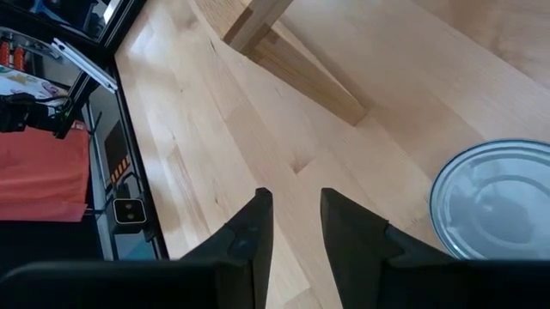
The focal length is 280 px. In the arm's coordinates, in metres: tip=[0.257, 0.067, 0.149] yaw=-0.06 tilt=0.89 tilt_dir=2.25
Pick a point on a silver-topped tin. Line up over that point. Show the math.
Silver-topped tin: at (493, 202)
Where the gripper would land: (407, 215)
Gap right in the image ~ 0.057 m
Gap up in the image ~ 0.005 m
Image right, in the arm's axes = (cos(yaw), sin(yaw)) = (cos(-0.06), sin(-0.06)) = (0.998, -0.060)
Image up, in the arm's axes = (-sin(yaw), cos(yaw)) = (0.060, 0.998)
Move = gap right * image right + gap up * image up = 0.057 * (0.998, -0.060) + 0.005 * (0.060, 0.998) = (0.057, 0.002) m
New position = tip + move = (0.257, 0.067) + (0.057, 0.002) = (0.314, 0.069) m
Length of the move = sqrt(0.057**2 + 0.002**2) = 0.057 m
Lined up before the move (within 0.02 m)? 0.057 >= 0.02, so no
